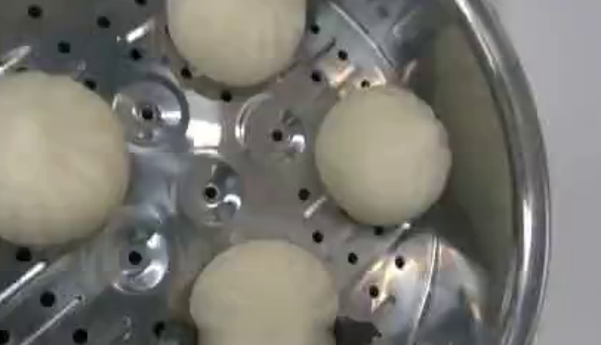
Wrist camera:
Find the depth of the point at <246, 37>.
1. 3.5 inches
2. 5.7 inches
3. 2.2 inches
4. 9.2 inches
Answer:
4.
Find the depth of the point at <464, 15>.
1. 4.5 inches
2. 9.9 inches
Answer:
2.
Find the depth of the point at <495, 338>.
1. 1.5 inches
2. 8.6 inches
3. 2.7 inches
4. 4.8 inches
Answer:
2.
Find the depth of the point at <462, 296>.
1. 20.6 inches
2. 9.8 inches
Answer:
2.
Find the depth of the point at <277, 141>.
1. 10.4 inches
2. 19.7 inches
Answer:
1.
